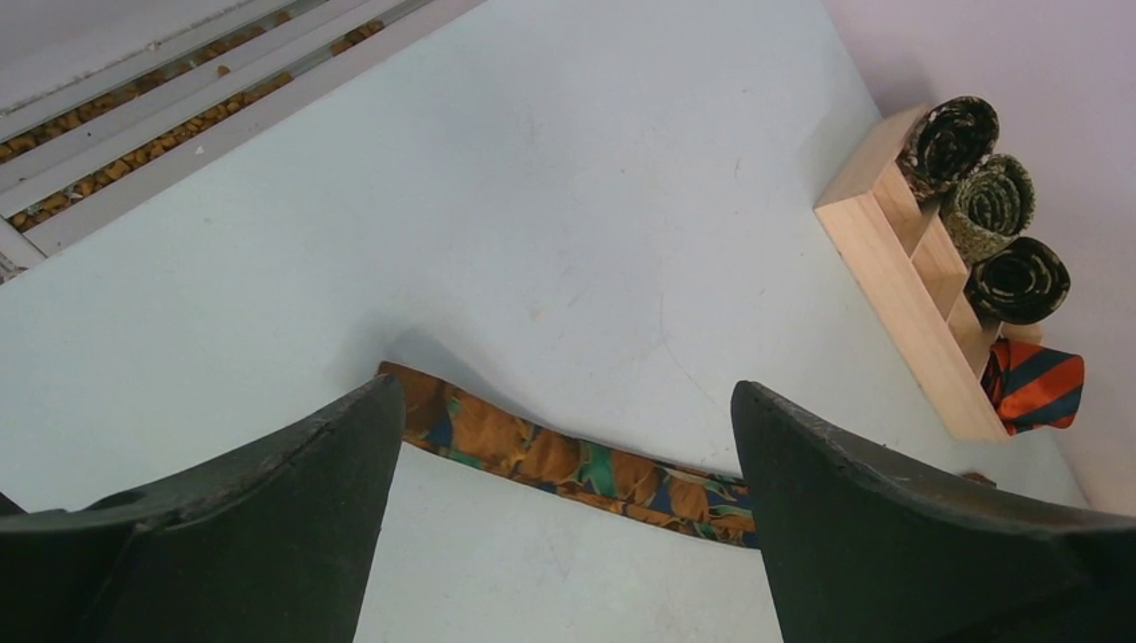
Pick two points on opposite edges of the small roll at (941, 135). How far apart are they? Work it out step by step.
Actual size ≈ 6.4 cm
Edges: (927, 115), (969, 173)
Apparent size = √((969 - 927)² + (173 - 115)²) = 72 px
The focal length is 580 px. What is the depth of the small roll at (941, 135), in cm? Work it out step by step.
Depth = focal length × actual size / apparent size = 580 × 6.4 / 72 = 51.6 cm
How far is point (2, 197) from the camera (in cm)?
25.1
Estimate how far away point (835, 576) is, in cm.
9.1
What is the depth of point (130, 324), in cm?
25.9
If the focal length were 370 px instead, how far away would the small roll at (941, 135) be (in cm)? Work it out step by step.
Depth = focal length × actual size / apparent size = 370 × 6.4 / 72 = 32.9 cm
